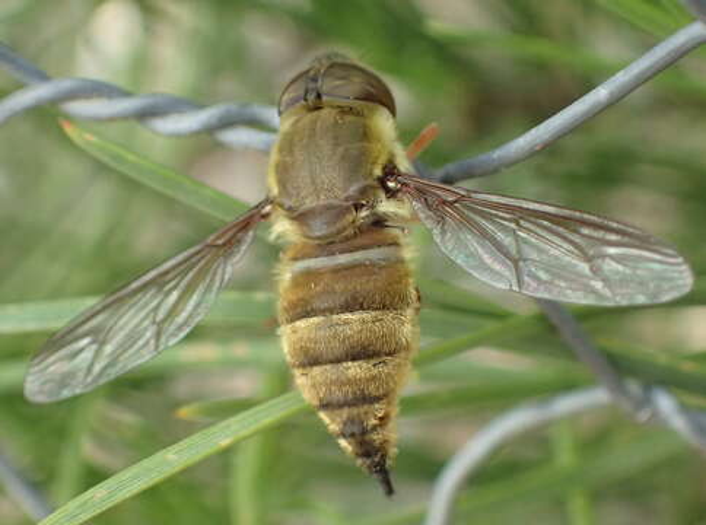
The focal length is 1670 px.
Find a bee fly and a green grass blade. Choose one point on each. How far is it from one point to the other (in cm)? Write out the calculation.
Bee fly: at (358, 266), depth ≈ 7.0 cm
Green grass blade: at (156, 175), depth ≈ 6.8 cm
Gap across the image ≈ 0.9 cm
Depth gap = 7.0 − 6.8 = 0.2 cm
Distance = √(gap across the image² + depth gap²) = √(0.9² + 0.2²) = 0.9 cm
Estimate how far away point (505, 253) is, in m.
0.07
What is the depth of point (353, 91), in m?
0.07
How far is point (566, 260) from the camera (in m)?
0.07
